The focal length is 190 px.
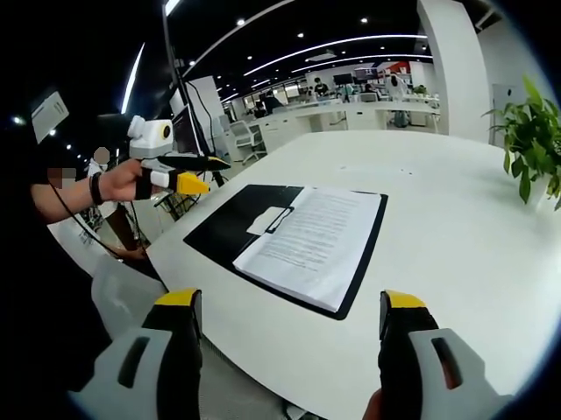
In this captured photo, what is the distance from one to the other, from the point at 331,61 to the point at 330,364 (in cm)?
687.6

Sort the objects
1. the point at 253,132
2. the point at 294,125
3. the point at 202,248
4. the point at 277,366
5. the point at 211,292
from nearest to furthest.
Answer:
the point at 277,366 < the point at 211,292 < the point at 202,248 < the point at 294,125 < the point at 253,132

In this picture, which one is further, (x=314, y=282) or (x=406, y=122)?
(x=406, y=122)

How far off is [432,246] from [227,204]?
0.58 meters

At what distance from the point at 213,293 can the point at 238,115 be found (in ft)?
19.11

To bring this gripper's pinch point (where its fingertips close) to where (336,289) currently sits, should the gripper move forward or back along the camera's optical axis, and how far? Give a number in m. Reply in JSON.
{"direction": "forward", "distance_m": 0.120}

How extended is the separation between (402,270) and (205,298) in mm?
347

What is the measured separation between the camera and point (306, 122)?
2.77 m

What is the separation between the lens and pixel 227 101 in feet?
16.27

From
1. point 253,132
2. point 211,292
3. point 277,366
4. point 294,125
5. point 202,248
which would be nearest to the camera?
point 277,366

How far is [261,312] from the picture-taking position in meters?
0.26

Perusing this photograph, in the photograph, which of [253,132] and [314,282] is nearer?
[314,282]

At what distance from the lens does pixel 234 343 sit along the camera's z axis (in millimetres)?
217

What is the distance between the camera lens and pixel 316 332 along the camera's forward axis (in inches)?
8.21

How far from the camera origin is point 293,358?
0.608 feet

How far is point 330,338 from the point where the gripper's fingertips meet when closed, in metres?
0.13

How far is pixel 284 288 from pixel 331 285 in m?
0.07

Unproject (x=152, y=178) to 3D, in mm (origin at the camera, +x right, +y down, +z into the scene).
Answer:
(-196, -53, 215)

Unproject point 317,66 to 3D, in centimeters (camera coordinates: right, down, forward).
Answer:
(98.8, -485.5, 461.8)

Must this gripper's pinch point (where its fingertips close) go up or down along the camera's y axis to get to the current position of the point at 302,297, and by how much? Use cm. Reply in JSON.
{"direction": "down", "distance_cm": 6.2}

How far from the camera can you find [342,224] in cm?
35.9

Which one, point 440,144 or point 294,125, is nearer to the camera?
point 440,144

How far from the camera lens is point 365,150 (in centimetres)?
67.8

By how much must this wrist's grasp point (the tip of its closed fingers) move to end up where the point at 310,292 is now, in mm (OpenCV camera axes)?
(29, 51, 124)

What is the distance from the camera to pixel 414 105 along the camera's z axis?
1875 mm

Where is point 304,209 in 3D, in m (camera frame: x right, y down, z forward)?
(0.040, -0.011, 0.435)

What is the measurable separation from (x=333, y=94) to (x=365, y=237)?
5.96 m
